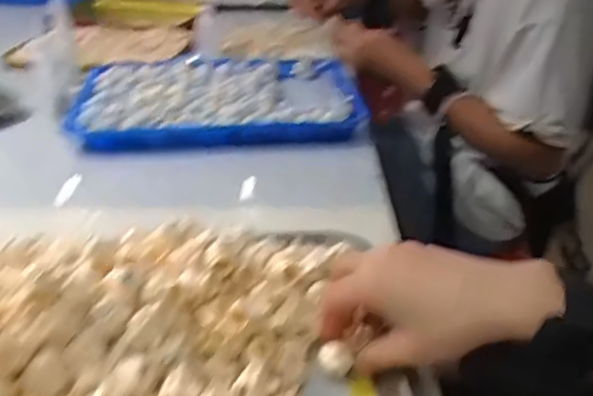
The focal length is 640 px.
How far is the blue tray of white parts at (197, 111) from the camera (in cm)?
77.5
